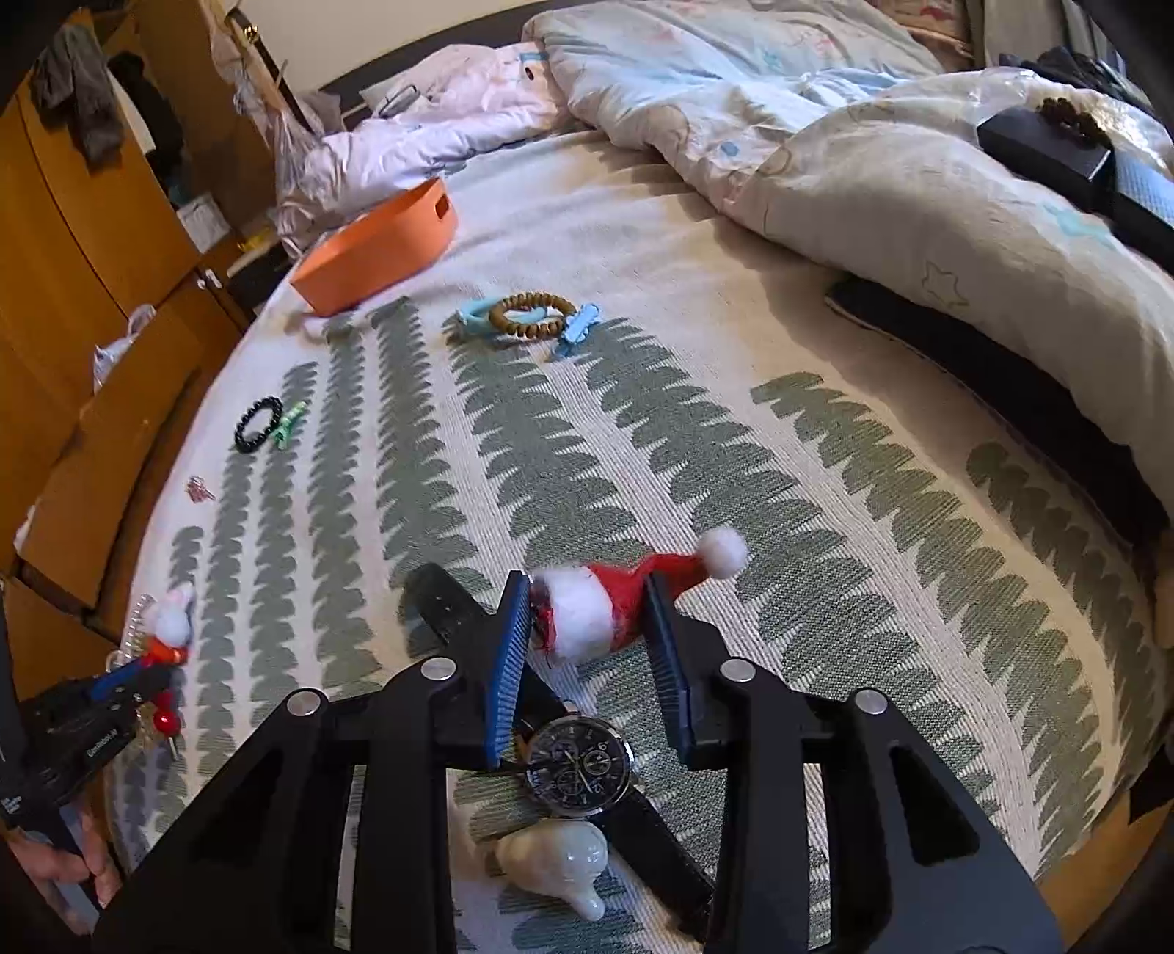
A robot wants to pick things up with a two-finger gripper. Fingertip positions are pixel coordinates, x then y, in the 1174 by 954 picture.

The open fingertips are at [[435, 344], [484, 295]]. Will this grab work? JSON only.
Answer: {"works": false, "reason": "slips"}

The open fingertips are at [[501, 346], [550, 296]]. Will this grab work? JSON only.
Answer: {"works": true}

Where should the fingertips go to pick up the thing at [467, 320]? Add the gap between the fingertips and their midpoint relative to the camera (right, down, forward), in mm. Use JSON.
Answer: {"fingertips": [[503, 352], [562, 293]], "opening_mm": 75, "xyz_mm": [-28, -96, 278]}

